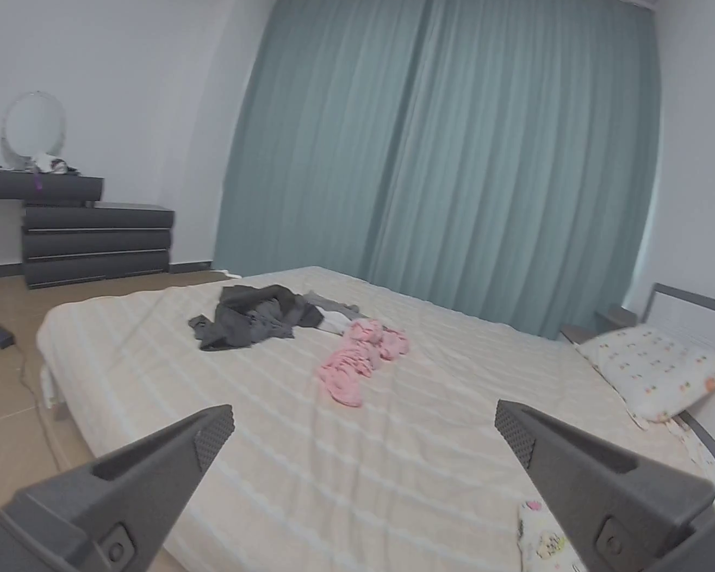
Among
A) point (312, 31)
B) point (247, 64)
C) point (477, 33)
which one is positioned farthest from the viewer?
point (247, 64)

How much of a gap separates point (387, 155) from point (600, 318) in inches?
69.07

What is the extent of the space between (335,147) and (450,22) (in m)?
1.263

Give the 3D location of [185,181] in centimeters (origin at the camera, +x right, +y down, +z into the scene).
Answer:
(-143.6, -85.1, 202.5)

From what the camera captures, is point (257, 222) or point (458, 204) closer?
point (458, 204)

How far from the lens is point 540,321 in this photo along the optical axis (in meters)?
1.570

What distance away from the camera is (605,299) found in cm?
143.5

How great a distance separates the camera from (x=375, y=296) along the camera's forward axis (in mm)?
1441

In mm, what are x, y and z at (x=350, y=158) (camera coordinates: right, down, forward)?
(-52, -893, 1859)

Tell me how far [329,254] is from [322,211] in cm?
31.8

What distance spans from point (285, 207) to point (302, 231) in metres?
0.249

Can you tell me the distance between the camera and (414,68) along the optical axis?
1.617 metres

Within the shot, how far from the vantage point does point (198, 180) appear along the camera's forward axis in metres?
2.125

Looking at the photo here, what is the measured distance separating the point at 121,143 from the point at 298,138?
4.634 ft

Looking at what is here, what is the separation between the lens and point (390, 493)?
15.14 inches

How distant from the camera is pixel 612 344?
0.990 metres

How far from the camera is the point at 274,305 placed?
2.751ft

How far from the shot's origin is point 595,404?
703 mm

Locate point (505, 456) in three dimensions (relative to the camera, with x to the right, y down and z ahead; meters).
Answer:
(0.300, 0.352, 0.485)

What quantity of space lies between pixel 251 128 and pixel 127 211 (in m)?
1.230

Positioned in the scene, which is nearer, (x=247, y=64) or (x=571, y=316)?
(x=571, y=316)

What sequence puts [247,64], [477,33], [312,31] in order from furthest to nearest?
[247,64] > [312,31] > [477,33]

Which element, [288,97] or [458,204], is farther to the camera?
[288,97]
